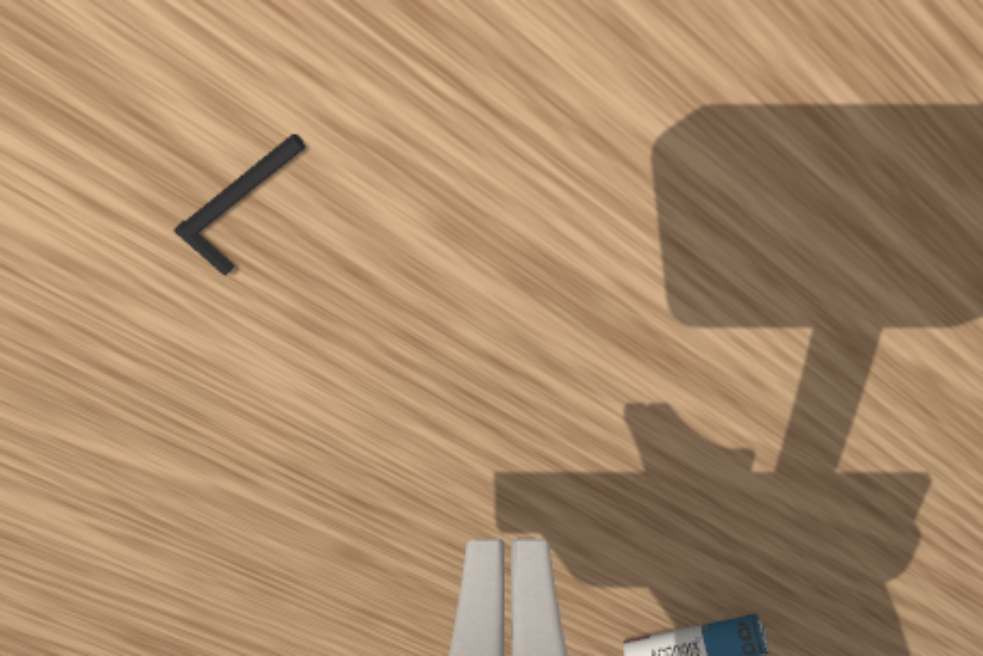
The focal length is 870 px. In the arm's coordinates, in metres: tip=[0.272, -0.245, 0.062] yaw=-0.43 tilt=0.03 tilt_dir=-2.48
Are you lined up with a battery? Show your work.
Battery: pixel (696, 646)
Spot straight below the gripper: (512, 191)
Offset right in the picture ≈ 0.065 m
Offset up in the picture ≈ -0.174 m
Picture right, in the arm's axes = (cos(yaw), sin(yaw)) = (cos(-0.43), sin(-0.43)) = (0.909, -0.417)
Picture up, in the arm's axes = (-sin(yaw), cos(yaw)) = (0.417, 0.909)
Move = offset right × picture right + offset up × picture up = 0.065 × (0.909, -0.417) + (-0.174) × (0.417, 0.909) = (-0.013, -0.185) m
Target = tip + move = (0.272, -0.245) + (-0.013, -0.185) = (0.259, -0.430) m
Length of the move = √((-0.013)² + (-0.185)²) = 0.185 m
Lined up (within 0.02 m)? 0.185 ≥ 0.02, so no
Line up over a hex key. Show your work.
Hex key: pixel (232, 198)
Spot straight below the gripper: (512, 191)
Offset right in the picture ≈ -0.065 m
Offset up in the picture ≈ 0.000 m
Picture right, in the arm's axes = (cos(yaw), sin(yaw)) = (cos(-0.43), sin(-0.43)) = (0.909, -0.417)
Picture up, in the arm's axes = (-sin(yaw), cos(yaw)) = (0.417, 0.909)
Move = offset right × picture right + offset up × picture up = -0.065 × (0.909, -0.417) + 0.000 × (0.417, 0.909) = (-0.059, 0.027) m
Target = tip + move = (0.272, -0.245) + (-0.059, 0.027) = (0.213, -0.218) m
Length of the move = √((-0.059)² + 0.027²) = 0.065 m
Lined up to begin with (within 0.02 m)? 0.065 ≥ 0.02, so no
